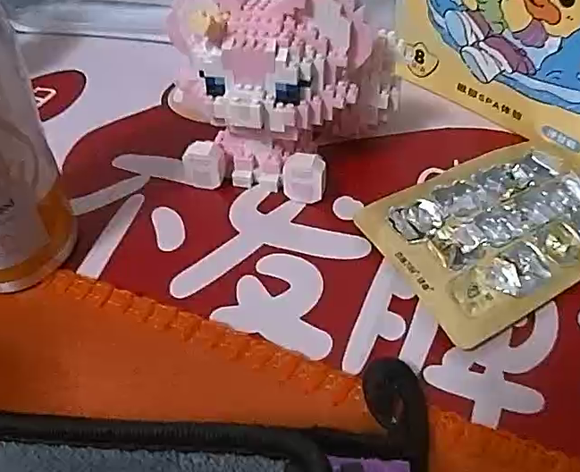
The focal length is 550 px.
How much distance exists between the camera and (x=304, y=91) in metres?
0.200

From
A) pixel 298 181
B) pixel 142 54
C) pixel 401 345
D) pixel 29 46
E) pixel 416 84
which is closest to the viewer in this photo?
pixel 401 345

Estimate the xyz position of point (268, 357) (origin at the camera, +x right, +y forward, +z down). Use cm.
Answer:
(-0.7, 18.0, 4.0)

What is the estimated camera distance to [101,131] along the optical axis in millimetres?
271

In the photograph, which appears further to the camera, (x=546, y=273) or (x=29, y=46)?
(x=29, y=46)

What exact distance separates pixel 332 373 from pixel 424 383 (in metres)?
0.031

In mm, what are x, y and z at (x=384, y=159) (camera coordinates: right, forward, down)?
(42, 245, -35)

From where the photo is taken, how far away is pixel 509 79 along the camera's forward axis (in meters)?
0.241

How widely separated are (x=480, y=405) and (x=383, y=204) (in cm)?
8.9

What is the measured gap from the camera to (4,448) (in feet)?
0.492

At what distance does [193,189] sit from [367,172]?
0.076m

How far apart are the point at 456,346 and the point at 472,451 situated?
3.9cm

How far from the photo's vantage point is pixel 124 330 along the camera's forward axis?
189 mm

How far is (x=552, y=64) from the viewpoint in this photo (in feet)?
0.724

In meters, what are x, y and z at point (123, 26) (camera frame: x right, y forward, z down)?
(-0.110, 0.337, -0.143)

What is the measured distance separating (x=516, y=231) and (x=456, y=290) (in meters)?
0.040

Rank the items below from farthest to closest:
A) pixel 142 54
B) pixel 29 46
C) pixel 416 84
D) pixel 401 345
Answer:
pixel 29 46 > pixel 142 54 > pixel 416 84 > pixel 401 345

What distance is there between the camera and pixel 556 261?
197mm

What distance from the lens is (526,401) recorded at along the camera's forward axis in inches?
6.54

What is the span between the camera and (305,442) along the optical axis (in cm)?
13.6

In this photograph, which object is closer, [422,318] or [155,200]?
[422,318]

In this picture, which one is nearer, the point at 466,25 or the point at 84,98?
the point at 466,25

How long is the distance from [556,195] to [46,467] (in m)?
0.224
